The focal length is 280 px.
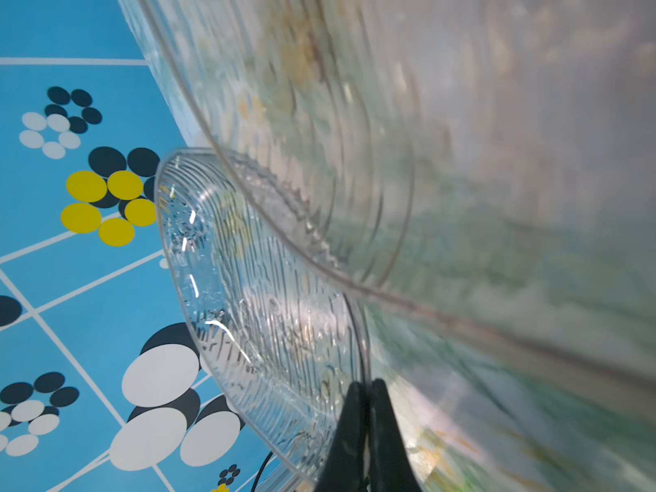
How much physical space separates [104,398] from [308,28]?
17.04 inches

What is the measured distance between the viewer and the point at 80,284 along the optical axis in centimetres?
31.6

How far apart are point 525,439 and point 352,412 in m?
0.04

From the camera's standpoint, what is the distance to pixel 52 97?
0.28m

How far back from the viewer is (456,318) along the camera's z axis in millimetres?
60

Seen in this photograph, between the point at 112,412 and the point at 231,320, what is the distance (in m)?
0.30

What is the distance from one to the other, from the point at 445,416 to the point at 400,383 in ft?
0.07

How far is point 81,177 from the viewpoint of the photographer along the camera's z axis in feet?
0.97

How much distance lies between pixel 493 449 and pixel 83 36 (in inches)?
15.99

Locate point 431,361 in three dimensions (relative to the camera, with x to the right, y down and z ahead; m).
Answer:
(0.031, 0.032, 0.079)

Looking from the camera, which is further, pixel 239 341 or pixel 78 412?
pixel 78 412

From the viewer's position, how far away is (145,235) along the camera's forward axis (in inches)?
13.11

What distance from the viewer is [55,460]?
1.117 feet

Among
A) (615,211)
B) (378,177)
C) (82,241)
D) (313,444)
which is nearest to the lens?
(615,211)

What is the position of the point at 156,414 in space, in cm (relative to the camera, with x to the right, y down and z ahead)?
(-21.3, 19.9, 38.4)

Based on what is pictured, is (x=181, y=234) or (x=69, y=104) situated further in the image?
(x=69, y=104)

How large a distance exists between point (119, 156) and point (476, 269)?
0.36m

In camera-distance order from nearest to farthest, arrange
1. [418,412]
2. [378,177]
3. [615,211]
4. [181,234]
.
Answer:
[615,211], [378,177], [418,412], [181,234]

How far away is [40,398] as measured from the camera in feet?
1.06

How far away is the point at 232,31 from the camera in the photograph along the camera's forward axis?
3.37 inches

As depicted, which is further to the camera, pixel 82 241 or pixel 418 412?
pixel 82 241

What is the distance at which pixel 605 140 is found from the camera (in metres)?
0.03

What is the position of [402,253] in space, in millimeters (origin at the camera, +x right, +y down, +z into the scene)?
(19, 2, 66)
